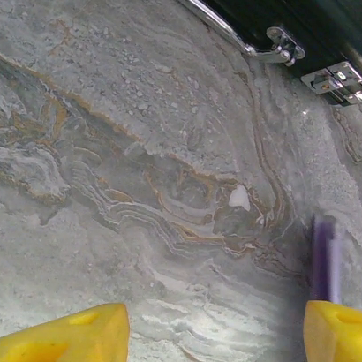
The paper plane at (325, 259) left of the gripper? No
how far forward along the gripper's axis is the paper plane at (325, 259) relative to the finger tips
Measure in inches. ~7.7 inches
